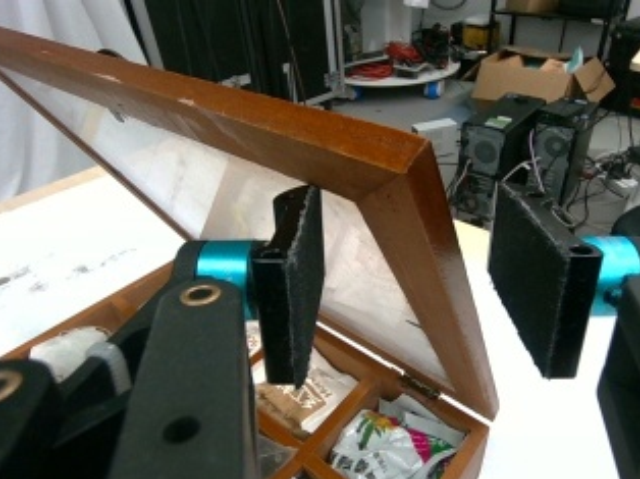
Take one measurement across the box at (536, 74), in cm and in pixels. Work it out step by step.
Real span ≈ 67.8 cm
Edges: (476, 78), (607, 71)
Span in the image = √((607 - 476)² + (78 - 71)²) = 131 px
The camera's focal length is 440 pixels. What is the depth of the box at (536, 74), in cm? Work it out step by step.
Depth = focal length × real span / span in the image = 440 × 67.8 / 131 = 227.7 cm
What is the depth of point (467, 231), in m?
0.46
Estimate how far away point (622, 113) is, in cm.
249.3
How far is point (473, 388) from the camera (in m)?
0.20
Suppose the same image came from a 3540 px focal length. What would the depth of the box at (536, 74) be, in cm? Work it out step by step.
Depth = focal length × real span / span in the image = 3540 × 67.8 / 131 = 1832.2 cm
